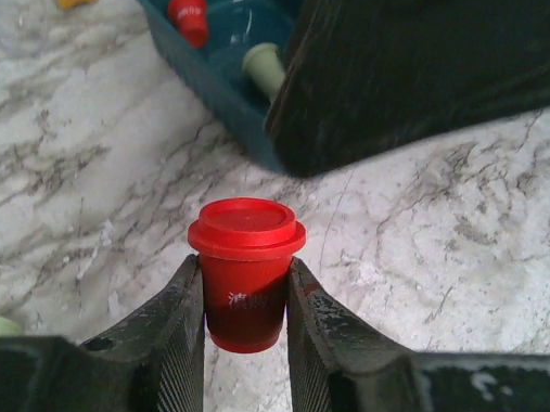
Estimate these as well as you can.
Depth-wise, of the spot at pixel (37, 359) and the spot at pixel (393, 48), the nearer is the spot at pixel (37, 359).
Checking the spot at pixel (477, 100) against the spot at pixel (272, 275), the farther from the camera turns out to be the spot at pixel (272, 275).
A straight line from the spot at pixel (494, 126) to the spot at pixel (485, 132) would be 1.3 cm long.
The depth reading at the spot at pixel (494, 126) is 38.6 cm.
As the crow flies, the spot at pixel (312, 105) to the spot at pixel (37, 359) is 6.3 cm.
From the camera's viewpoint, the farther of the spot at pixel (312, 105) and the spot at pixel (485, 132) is the spot at pixel (485, 132).
